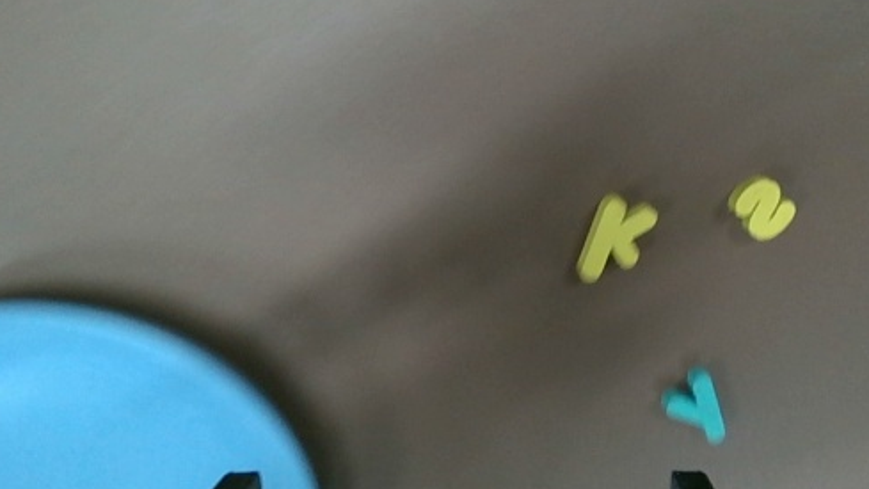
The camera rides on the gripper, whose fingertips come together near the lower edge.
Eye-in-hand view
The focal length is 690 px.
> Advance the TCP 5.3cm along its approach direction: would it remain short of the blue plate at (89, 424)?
yes
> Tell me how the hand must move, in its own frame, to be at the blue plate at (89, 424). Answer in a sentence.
Shift 15.7cm to the left, 2.5cm down and 10.4cm forward.
